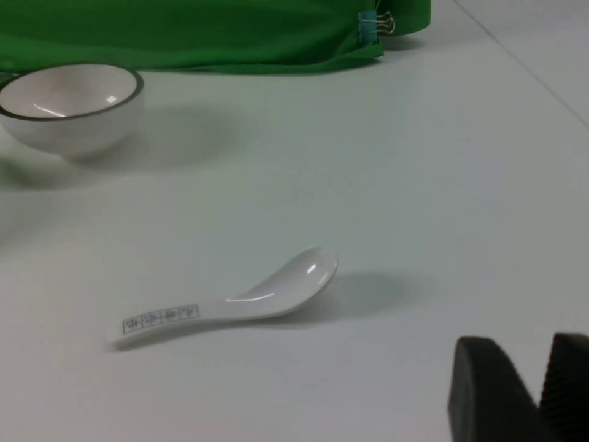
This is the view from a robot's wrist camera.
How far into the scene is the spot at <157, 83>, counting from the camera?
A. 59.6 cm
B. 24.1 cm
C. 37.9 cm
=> A
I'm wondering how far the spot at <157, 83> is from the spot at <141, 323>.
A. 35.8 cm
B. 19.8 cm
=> A
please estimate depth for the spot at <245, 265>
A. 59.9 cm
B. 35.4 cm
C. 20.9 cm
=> B
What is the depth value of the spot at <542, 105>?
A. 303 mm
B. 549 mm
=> B
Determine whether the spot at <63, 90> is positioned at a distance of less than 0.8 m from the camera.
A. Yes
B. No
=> A
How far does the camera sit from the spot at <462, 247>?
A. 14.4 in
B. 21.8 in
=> A
